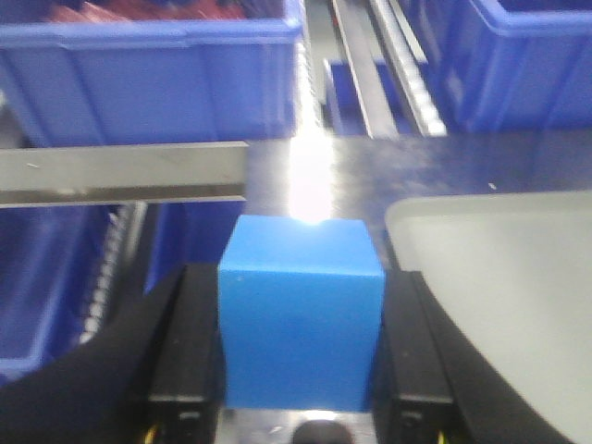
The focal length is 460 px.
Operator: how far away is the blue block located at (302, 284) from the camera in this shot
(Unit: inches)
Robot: 3.8 in.
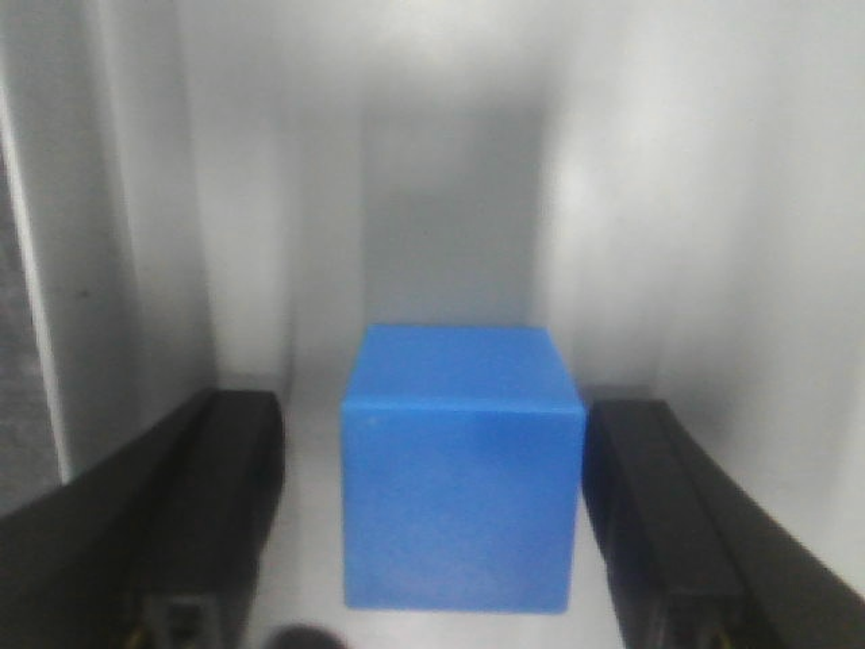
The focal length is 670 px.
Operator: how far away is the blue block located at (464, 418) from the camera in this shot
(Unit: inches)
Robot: 3.8 in.
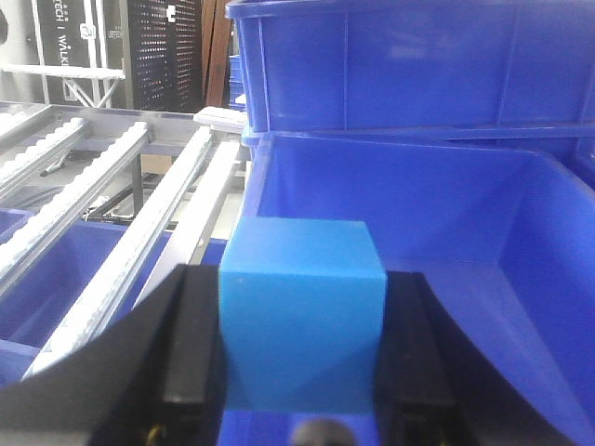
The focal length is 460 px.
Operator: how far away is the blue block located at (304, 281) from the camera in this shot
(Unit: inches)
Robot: 3.7 in.
